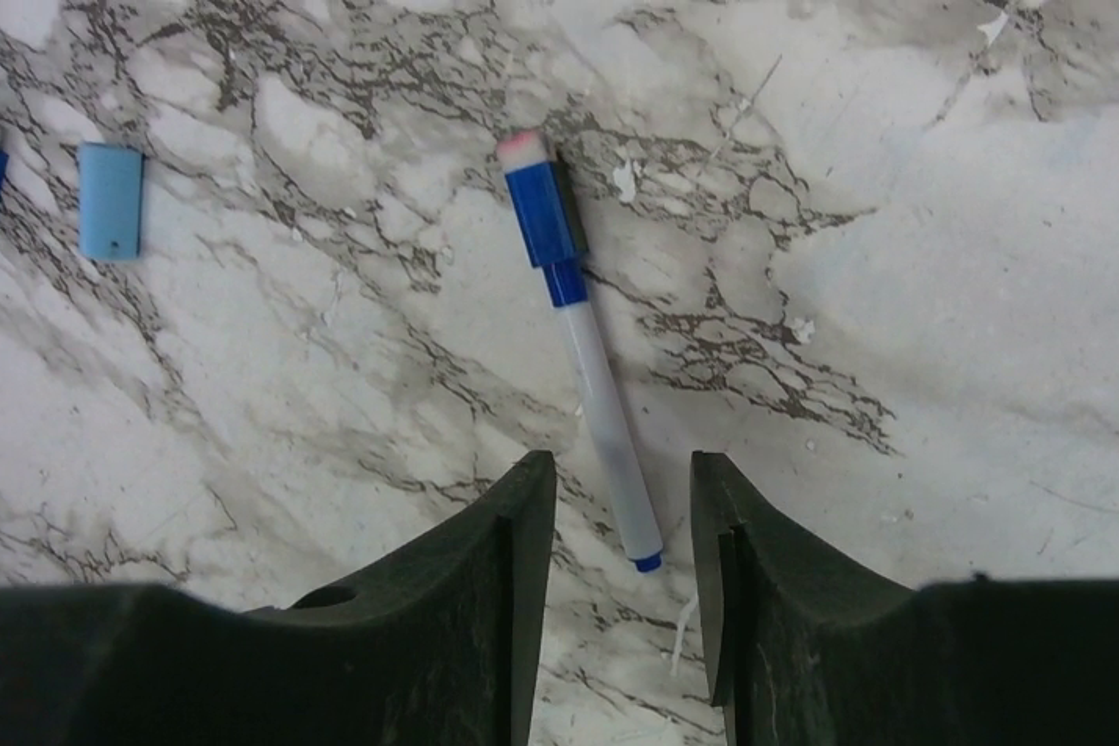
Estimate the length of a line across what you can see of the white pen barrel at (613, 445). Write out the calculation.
Physical size: about 6.7 cm
Endpoints: (572, 304), (646, 558)
Apparent size = sqrt((646 - 572)^2 + (558 - 304)^2) = 265 px
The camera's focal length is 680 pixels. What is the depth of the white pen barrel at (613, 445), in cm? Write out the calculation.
Distance = focal length * physical size / apparent size = 680 * 6.7 / 265 = 17.2 cm
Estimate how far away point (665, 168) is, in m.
0.16
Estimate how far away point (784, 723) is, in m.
0.06
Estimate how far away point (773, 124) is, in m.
0.15
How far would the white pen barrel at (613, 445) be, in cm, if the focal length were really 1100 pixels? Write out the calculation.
Distance = focal length * physical size / apparent size = 1100 * 6.7 / 265 = 27.8 cm
